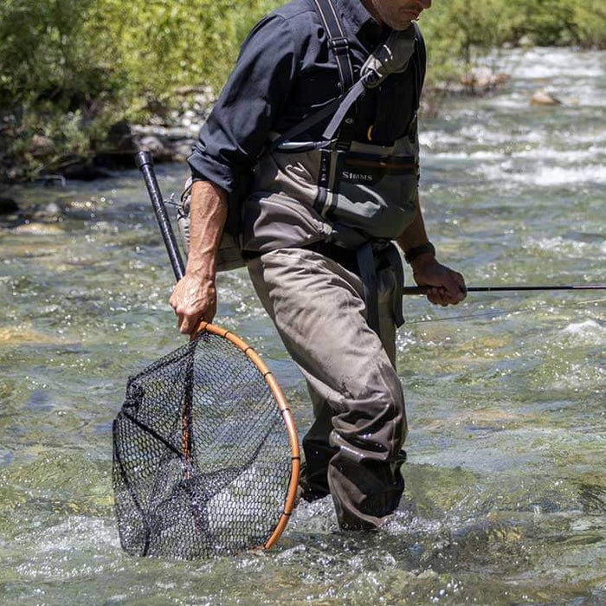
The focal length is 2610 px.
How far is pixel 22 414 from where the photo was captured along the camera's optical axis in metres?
11.2

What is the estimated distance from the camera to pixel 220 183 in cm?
724

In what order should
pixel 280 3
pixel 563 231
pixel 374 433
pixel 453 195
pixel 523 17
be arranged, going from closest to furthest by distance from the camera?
pixel 374 433, pixel 563 231, pixel 453 195, pixel 280 3, pixel 523 17

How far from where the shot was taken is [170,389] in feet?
26.6

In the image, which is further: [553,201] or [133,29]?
[133,29]

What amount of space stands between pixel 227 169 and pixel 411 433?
11.6 ft

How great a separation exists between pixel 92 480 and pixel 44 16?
1350cm

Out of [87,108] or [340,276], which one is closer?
[340,276]

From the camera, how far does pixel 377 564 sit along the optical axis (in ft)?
24.4

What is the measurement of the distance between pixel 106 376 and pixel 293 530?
4.57 metres

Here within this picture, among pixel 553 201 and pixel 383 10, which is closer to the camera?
pixel 383 10

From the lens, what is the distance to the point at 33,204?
22.7 m

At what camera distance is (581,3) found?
63.1m

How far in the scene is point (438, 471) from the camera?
31.1ft

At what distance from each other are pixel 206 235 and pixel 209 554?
2.98 ft

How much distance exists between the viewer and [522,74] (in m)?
47.2

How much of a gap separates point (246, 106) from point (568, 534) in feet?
5.99

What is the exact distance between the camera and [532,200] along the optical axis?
75.9ft

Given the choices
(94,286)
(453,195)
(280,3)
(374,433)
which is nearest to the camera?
(374,433)

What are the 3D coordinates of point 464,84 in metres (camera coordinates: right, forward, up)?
(2.47, 39.97, 3.35)

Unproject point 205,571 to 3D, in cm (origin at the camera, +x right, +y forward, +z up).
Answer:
(-27, 732, -75)

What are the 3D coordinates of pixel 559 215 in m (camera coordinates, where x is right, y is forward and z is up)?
(2.11, 21.48, 0.72)

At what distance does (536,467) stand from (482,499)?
2.33ft
